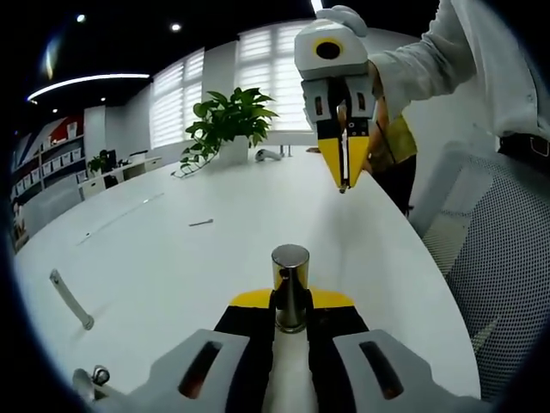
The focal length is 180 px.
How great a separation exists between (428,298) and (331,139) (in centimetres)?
17.5

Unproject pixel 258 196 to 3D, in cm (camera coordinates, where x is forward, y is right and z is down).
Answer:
(36.8, -6.1, -2.7)

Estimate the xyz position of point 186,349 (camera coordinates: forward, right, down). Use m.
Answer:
(0.043, -0.037, 0.051)

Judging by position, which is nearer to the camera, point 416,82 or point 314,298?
point 314,298

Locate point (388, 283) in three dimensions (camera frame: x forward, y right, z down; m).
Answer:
(0.142, 0.093, 0.069)

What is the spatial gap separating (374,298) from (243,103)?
32.01 inches

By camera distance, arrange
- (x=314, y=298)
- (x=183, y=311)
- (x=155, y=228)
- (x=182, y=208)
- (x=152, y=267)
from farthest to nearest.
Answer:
(x=182, y=208) > (x=155, y=228) > (x=152, y=267) > (x=183, y=311) > (x=314, y=298)

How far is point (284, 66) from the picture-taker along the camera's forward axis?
6.233 feet

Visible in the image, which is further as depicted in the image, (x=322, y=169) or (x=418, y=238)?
(x=322, y=169)

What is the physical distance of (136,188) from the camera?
1.695 ft

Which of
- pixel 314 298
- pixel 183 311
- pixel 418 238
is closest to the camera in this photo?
pixel 314 298

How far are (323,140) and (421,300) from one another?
175 millimetres

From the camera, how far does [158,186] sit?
19.71 inches

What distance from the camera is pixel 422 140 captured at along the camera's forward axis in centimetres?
161.8

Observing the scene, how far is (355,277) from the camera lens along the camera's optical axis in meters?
0.155

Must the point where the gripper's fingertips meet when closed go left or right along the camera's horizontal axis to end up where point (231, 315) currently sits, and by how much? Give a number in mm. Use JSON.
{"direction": "left", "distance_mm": 30}

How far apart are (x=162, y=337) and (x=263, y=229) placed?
183 mm

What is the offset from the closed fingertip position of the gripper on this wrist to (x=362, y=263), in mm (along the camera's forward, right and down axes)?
(56, 73, -3)

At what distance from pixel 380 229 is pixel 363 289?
0.123 metres

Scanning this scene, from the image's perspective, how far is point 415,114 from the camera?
1.525 m

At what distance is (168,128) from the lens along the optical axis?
2.727m

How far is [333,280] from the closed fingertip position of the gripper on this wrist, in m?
0.054

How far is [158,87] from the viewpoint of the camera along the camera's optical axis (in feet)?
7.982

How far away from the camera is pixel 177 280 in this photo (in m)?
0.146

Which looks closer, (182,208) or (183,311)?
(183,311)

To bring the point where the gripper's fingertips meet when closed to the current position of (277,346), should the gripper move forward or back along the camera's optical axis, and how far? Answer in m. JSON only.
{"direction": "back", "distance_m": 0.020}

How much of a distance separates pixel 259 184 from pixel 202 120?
55.5 cm
